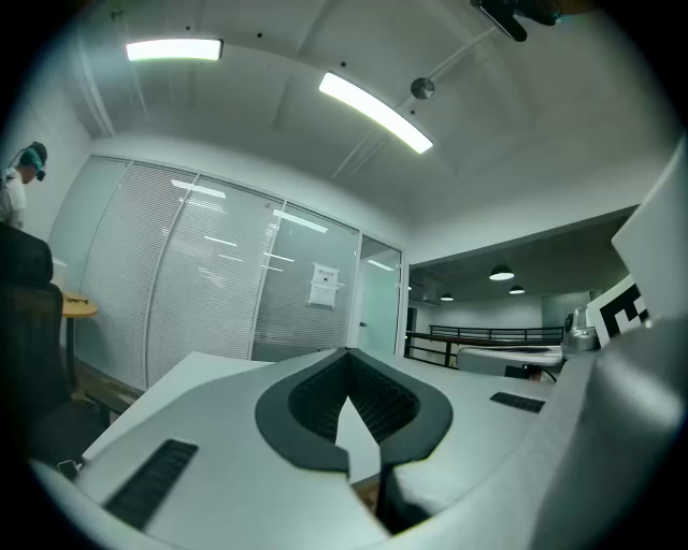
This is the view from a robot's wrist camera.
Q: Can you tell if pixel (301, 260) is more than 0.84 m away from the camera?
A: yes
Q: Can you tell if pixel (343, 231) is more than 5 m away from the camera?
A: no
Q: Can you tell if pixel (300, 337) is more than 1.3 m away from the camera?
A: yes
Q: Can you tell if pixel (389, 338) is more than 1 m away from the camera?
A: yes
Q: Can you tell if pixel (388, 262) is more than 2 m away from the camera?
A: yes
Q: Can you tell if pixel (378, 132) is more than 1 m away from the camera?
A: yes
